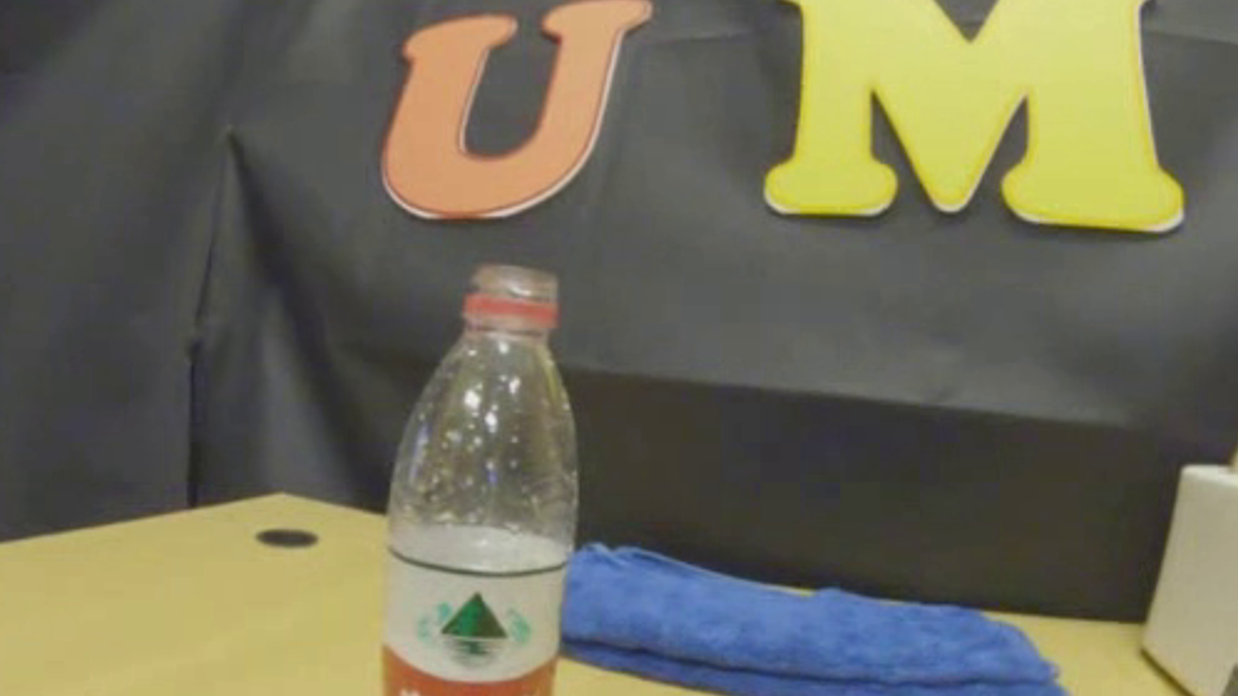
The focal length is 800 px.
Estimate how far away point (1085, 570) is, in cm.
56.7
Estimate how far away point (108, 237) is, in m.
0.827
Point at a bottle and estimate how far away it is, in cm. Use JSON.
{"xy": [481, 493], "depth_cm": 23.1}
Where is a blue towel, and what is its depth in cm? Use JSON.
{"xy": [911, 662], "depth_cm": 42.9}
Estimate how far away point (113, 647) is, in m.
0.379
